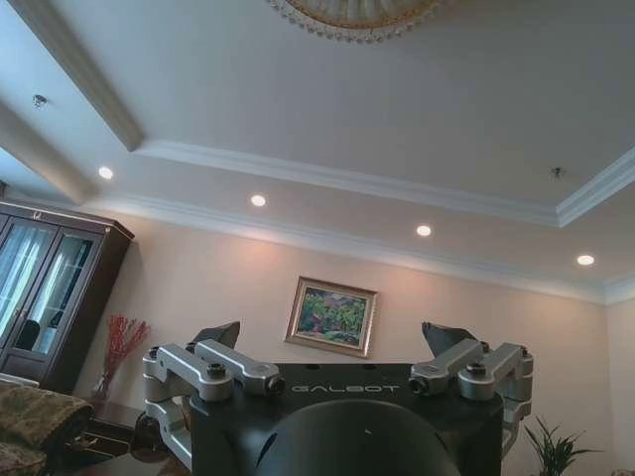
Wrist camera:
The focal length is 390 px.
Estimate depth: the spot at pixel column 259, row 85. (Unit: meters) A rough figure will do. Digits only.
2.3

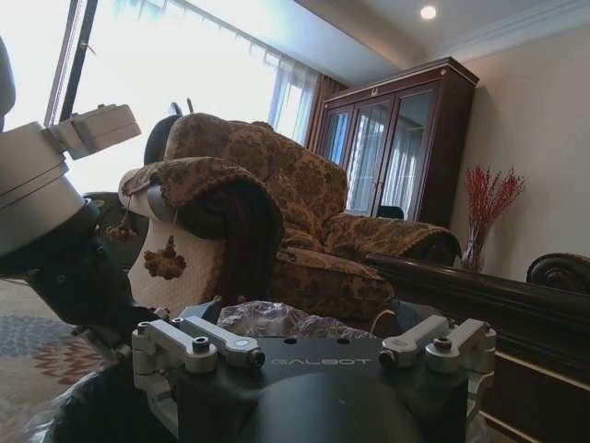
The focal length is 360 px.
Estimate depth: the spot at pixel column 238, row 294. (Unit: meters) A rough figure will do. Digits only.
1.0

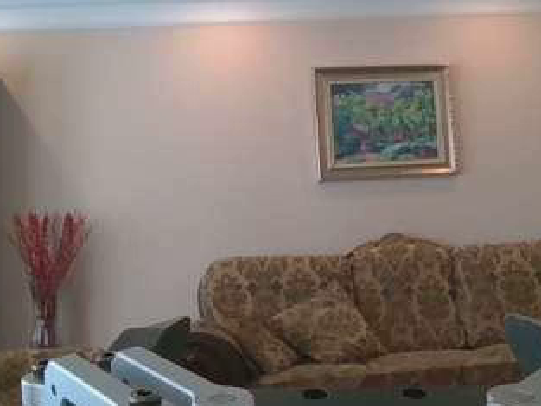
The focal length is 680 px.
Estimate depth: the spot at pixel column 21, row 355. (Unit: meters) A rough figure will do. Digits only.
2.2

